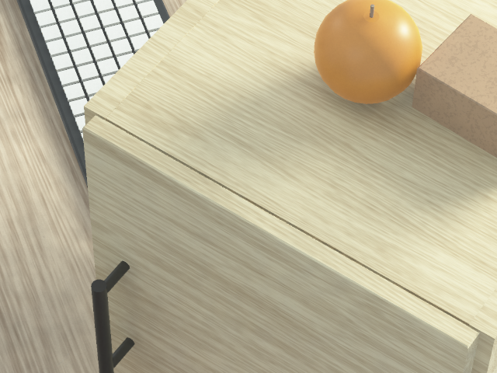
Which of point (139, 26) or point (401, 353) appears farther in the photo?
point (139, 26)

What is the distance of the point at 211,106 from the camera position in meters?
1.219

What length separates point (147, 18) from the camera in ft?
5.705

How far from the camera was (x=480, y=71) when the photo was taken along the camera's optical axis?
1.187 meters

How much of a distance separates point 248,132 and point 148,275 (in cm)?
14.9

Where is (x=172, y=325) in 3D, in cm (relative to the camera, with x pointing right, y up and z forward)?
(-5.4, -10.0, 132.4)

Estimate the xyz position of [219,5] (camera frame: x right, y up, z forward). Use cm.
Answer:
(-2.0, 12.5, 127.3)

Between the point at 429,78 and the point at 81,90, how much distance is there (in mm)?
566

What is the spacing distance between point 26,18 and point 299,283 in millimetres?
654

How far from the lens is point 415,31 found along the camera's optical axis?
46.86 inches

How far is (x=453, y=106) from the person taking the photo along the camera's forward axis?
3.902 ft

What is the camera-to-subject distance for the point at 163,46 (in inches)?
49.17

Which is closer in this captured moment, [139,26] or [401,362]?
[401,362]

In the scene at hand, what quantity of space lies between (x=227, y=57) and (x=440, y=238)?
0.201 meters

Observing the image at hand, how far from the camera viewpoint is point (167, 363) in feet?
4.504

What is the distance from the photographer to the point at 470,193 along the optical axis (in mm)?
1178

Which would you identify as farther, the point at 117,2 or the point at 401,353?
the point at 117,2

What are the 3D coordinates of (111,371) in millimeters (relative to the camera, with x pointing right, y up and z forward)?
(-102, -137, 1365)

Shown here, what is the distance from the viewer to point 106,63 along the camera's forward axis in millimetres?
1704

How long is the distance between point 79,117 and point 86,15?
12.6cm

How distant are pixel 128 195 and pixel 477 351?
10.26 inches
